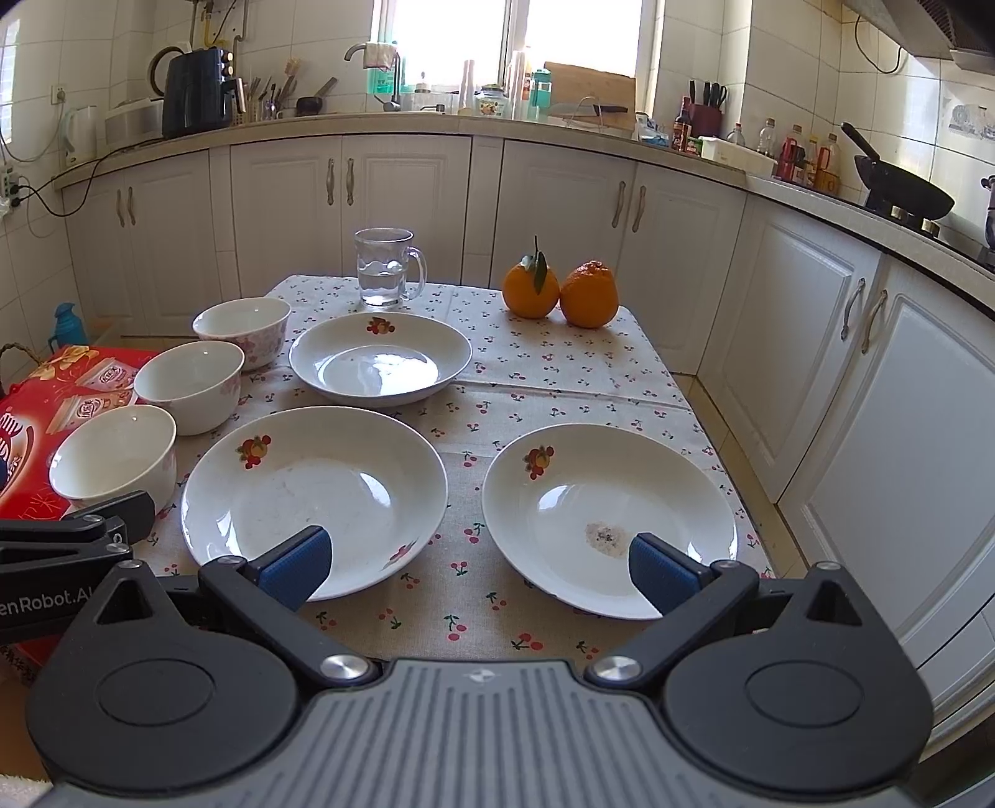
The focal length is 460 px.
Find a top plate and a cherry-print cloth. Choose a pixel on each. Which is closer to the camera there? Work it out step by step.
Top plate: at (364, 360), depth ≈ 48.0 cm
Cherry-print cloth: at (458, 601), depth ≈ 26.5 cm
Comparison: 26.5 < 48.0
Answer: cherry-print cloth
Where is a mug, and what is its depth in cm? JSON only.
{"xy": [385, 250], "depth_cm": 56.2}
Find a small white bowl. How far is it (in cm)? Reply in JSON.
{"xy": [167, 385], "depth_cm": 36.6}
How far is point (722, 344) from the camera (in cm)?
134.7
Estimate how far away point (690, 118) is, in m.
1.321
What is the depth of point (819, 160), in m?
1.130
